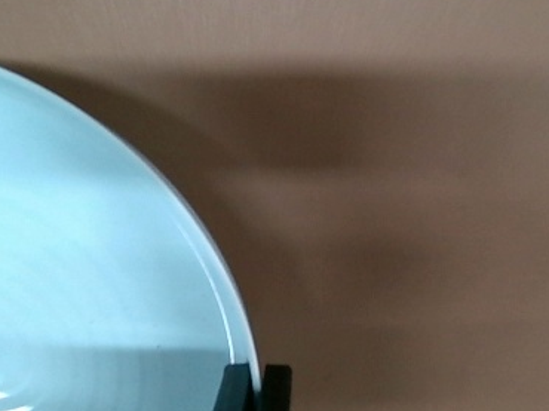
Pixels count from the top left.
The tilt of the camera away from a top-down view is 16 degrees.
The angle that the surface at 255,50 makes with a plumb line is 90 degrees.
